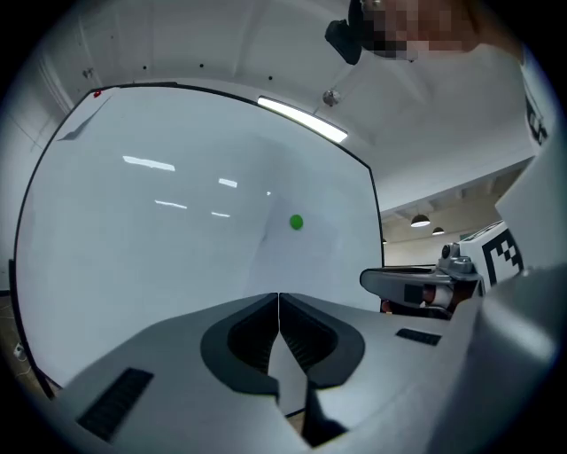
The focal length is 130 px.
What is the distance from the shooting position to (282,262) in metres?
0.25

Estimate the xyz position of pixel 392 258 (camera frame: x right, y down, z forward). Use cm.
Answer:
(359.3, 105.0, 362.6)

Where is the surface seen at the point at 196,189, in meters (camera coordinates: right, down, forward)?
(-0.151, -0.065, 0.203)

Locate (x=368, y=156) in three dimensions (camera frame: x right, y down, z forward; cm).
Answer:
(185.1, -152.3, 242.2)

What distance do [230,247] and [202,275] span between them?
0.06 metres

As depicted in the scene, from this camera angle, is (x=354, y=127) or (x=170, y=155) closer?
(x=170, y=155)

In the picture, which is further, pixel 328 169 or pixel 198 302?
pixel 328 169

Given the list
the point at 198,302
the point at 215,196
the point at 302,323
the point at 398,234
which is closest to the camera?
the point at 302,323

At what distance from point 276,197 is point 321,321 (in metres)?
0.24

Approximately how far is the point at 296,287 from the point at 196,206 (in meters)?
0.24

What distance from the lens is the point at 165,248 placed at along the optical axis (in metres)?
0.17

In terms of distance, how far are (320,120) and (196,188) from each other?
5.665ft

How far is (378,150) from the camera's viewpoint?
7.373 feet

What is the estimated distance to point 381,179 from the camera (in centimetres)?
234.7

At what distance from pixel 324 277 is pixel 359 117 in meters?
2.82

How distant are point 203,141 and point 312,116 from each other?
1.60 m

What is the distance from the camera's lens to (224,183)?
0.750 feet

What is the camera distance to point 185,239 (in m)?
0.18

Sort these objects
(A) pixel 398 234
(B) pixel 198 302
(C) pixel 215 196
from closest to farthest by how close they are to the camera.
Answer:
(B) pixel 198 302
(C) pixel 215 196
(A) pixel 398 234

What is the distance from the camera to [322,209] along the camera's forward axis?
1.078ft

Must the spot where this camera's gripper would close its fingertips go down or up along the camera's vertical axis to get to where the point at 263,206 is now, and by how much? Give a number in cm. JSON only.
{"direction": "up", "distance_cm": 9.3}

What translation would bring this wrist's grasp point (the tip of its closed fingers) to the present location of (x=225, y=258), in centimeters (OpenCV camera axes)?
(-10.3, -0.1, 9.5)

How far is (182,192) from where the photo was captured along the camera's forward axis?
19.1cm

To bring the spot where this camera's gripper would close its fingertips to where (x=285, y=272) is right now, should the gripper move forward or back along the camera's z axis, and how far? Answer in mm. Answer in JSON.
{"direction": "forward", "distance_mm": 138}

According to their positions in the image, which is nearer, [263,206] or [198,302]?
[198,302]

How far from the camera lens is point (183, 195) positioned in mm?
192

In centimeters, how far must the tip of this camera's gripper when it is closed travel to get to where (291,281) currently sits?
15.0
